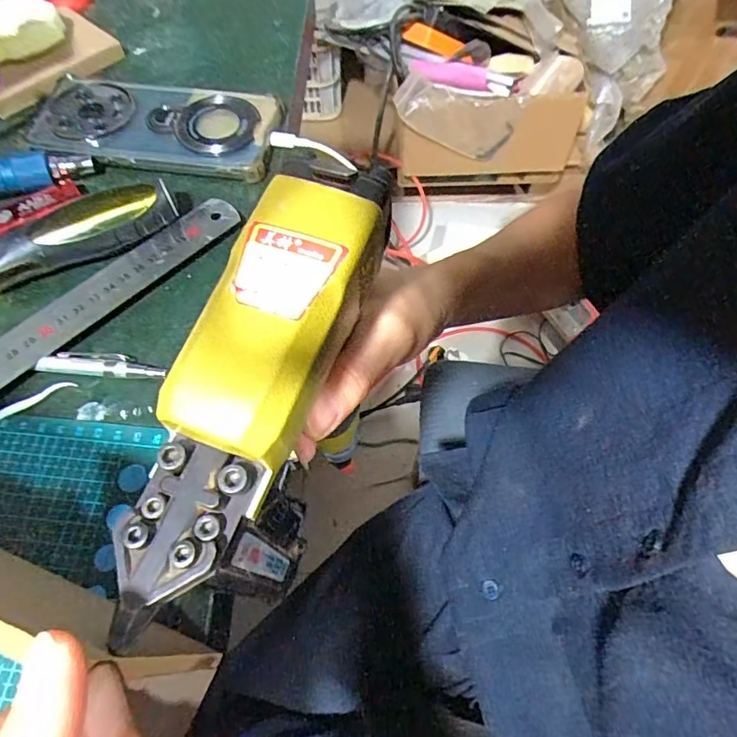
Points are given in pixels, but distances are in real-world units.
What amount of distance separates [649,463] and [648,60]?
125.2 centimetres

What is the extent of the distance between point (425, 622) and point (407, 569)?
0.038 meters

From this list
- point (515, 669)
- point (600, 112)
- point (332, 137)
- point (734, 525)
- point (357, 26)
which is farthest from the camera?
point (332, 137)

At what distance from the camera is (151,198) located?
309mm

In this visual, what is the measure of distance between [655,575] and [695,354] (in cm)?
9.5

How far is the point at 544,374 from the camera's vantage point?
327mm

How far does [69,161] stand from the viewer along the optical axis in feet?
1.123

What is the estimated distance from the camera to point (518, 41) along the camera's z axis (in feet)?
3.275

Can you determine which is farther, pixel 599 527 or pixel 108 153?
pixel 108 153

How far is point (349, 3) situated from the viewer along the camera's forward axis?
101.8 centimetres

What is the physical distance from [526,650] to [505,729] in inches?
1.83

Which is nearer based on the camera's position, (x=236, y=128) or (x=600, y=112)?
(x=236, y=128)

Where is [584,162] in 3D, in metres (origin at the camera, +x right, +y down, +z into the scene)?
(0.515, -0.491, 1.239)

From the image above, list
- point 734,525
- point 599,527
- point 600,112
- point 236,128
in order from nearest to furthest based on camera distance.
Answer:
point 734,525 → point 599,527 → point 236,128 → point 600,112

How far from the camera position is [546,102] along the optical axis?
3.329 feet

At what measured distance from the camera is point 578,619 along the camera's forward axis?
0.292 metres

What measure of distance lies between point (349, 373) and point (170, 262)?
174 millimetres

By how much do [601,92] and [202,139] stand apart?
1113mm

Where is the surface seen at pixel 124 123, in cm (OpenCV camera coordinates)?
(-16.9, -17.0, 35.9)

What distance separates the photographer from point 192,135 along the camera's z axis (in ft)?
1.147

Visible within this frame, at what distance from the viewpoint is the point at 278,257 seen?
0.506 ft

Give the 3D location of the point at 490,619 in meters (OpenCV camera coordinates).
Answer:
(0.077, 0.157, 0.325)

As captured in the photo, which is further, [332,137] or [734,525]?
[332,137]
